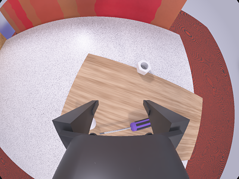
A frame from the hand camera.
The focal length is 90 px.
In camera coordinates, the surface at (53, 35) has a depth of two hundred forty-three millimetres.
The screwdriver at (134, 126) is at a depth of one hundred seventy-four millimetres.
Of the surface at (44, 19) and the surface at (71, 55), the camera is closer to the surface at (71, 55).
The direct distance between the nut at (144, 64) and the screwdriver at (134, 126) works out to one hundred fifty-three millimetres.
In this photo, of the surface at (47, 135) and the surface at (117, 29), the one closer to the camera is the surface at (47, 135).
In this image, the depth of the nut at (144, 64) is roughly two hundred twenty-seven millimetres.
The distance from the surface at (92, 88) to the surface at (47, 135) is one hundred seventy-nine millimetres.
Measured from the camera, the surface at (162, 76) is two hundred thirty-four millimetres away.
